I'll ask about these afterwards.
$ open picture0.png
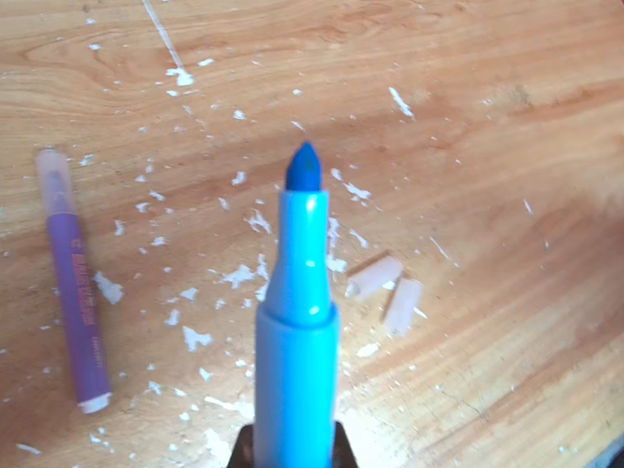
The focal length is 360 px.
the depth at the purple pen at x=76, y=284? 18.4 cm
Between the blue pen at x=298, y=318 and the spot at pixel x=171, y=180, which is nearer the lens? The blue pen at x=298, y=318
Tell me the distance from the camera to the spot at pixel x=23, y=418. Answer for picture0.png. 17.2 cm
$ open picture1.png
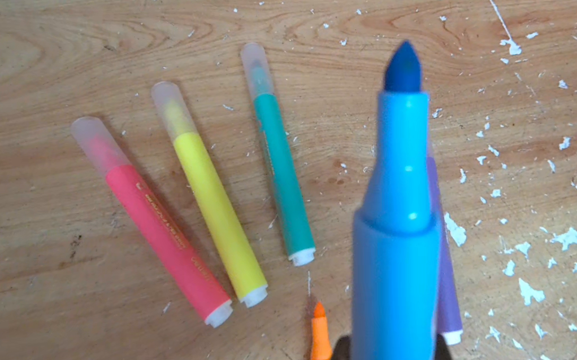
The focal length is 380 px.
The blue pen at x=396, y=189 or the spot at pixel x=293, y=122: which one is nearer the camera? The blue pen at x=396, y=189
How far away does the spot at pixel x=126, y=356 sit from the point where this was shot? 22.8 cm
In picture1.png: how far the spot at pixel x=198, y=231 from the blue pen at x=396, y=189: 19.6 cm
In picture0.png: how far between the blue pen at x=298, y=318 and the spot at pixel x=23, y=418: 19.7 cm
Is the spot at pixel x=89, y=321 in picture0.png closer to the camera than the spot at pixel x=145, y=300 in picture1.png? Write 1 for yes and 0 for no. 1
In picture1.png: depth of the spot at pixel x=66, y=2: 28.9 cm
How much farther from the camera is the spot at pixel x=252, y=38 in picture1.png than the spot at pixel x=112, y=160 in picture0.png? 5.4 cm
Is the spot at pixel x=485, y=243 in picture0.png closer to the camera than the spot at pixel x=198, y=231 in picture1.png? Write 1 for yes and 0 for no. 0
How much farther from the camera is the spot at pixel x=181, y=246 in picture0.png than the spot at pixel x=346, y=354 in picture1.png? 14.1 cm
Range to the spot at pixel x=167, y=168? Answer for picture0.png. 22.8 cm
